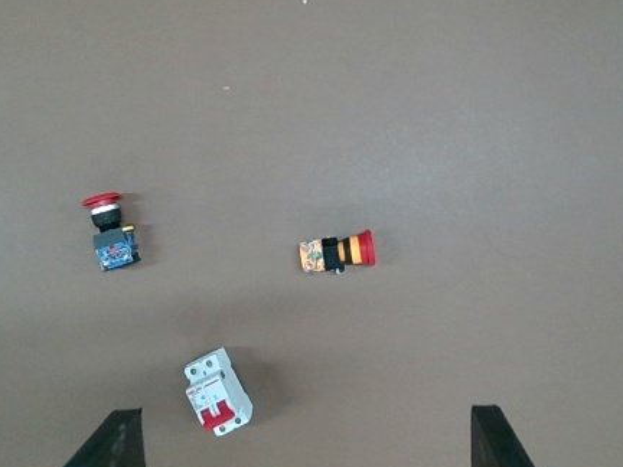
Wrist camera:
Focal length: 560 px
Report the depth value at the white-and-red circuit breaker.

548 millimeters.

What's the distance from my viewpoint to point (x=492, y=55)?

I'd say 596 millimeters.

how far is it point (x=270, y=16) to point (x=525, y=404)

Best guess: 507 millimeters.

